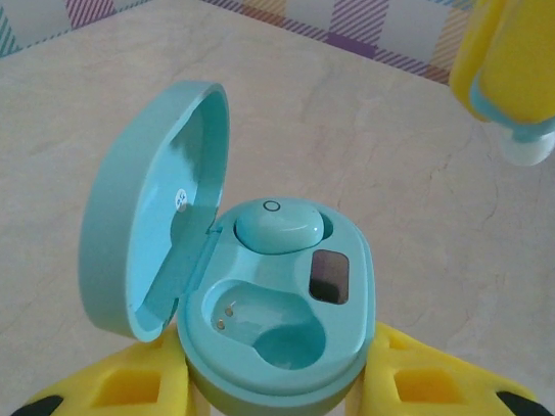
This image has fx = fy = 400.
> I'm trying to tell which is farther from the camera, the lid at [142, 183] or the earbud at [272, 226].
earbud
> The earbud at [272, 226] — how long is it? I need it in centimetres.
2.1
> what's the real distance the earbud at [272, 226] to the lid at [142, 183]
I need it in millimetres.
40
